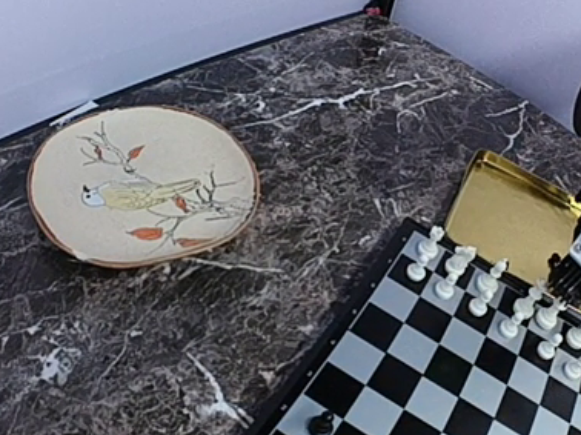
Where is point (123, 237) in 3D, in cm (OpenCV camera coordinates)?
(-13.2, 1.6, 40.4)

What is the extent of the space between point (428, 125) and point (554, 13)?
1.054 feet

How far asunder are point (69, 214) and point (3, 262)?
6.7 centimetres

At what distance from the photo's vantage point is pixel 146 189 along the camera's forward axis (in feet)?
1.452

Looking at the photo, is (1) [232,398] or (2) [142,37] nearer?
(1) [232,398]

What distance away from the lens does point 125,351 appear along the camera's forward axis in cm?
34.8

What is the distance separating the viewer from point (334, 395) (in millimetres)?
337

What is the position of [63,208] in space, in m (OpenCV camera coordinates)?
(-0.185, -0.007, 0.405)

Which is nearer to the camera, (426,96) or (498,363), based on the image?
(498,363)

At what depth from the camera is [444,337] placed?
385 mm

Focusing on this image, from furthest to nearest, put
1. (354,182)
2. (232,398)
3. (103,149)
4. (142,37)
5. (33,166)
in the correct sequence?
(142,37) → (354,182) → (103,149) → (33,166) → (232,398)

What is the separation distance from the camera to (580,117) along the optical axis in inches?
14.39

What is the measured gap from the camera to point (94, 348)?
0.344 meters

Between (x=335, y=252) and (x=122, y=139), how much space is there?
8.89 inches

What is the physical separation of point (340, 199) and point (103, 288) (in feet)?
0.761

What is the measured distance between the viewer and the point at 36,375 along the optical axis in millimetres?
318

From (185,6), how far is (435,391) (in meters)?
0.491

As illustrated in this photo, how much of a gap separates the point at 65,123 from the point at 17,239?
15.8cm

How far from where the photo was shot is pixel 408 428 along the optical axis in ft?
1.077

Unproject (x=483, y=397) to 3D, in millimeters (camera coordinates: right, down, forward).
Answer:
(142, 130, 353)

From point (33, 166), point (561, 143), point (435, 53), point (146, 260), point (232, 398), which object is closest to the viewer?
point (232, 398)

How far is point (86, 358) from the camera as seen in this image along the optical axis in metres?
0.336

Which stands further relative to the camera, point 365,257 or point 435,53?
point 435,53
